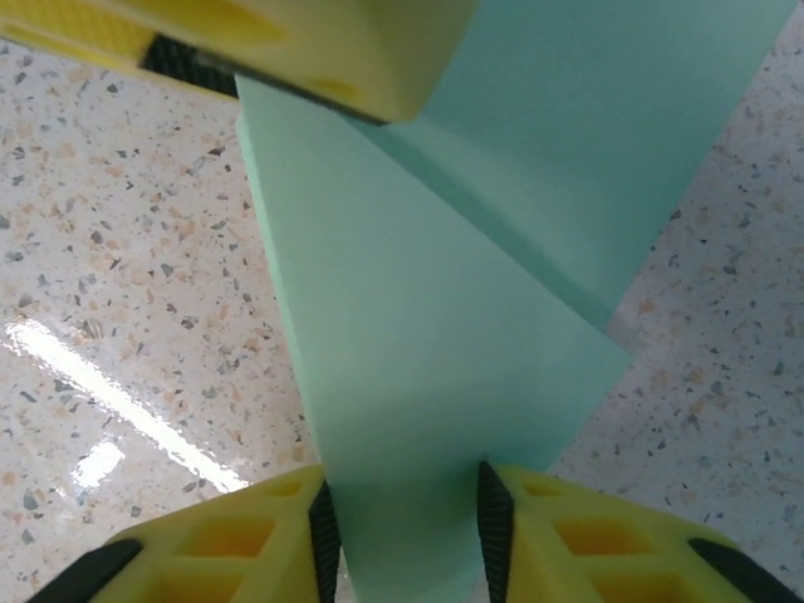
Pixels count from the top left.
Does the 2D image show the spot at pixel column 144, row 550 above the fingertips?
No.

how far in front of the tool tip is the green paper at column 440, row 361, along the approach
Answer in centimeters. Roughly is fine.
I'd say 2 centimeters.

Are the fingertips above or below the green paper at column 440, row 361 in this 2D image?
The fingertips appear below the green paper at column 440, row 361 in the 2D image.

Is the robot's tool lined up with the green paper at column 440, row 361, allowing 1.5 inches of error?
yes

